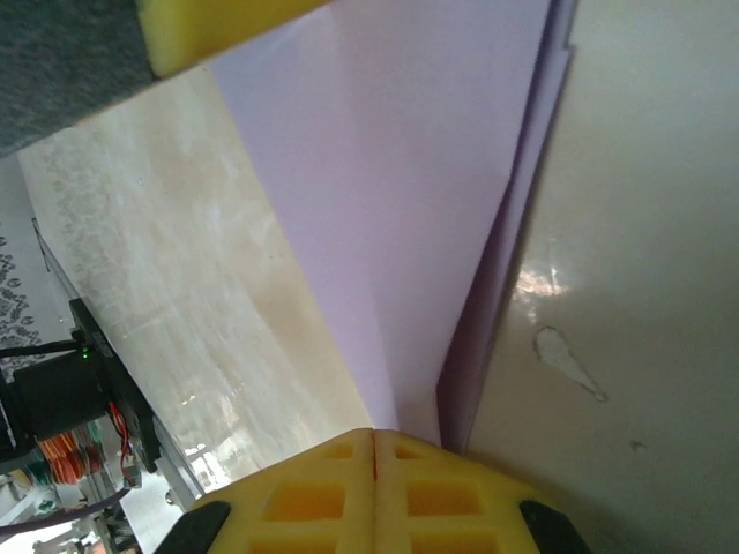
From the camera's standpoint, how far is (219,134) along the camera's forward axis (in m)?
0.121

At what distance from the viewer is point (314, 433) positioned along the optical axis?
0.424 feet

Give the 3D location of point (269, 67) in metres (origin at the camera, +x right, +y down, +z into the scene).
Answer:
(-0.021, -0.045, 0.095)

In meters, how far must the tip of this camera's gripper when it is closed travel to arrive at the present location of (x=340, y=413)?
0.023

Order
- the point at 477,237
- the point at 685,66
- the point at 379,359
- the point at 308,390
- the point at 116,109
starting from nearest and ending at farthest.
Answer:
1. the point at 685,66
2. the point at 477,237
3. the point at 379,359
4. the point at 308,390
5. the point at 116,109

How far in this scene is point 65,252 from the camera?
426mm

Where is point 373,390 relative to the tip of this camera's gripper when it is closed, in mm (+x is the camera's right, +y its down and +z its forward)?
(0, -12, 6)

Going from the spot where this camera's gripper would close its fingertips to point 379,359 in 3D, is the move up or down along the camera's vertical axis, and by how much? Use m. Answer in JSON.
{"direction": "up", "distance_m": 0.019}

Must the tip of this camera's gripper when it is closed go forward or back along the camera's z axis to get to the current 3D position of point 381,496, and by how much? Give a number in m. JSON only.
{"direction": "back", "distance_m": 0.028}

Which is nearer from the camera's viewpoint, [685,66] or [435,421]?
[685,66]

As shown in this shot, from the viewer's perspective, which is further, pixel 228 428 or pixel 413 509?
pixel 228 428

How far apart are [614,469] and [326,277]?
65 millimetres

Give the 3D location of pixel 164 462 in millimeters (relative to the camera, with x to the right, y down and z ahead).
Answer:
(-155, 136, 340)

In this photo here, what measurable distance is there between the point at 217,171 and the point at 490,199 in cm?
9.0

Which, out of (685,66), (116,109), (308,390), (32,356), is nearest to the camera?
(685,66)

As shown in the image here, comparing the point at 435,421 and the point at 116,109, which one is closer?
the point at 435,421

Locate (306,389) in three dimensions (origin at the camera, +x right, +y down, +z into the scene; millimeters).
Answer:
(-17, 30, 125)

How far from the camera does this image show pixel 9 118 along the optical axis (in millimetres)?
45

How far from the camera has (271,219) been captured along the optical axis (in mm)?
113

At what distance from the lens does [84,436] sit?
729mm

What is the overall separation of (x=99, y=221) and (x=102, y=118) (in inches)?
3.40

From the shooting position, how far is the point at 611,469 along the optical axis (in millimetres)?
62

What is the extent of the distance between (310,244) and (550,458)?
64 mm

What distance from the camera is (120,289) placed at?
0.282m

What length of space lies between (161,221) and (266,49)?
4.27 inches

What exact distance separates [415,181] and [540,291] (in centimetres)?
2.6

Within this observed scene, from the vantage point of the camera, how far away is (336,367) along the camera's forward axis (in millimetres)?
110
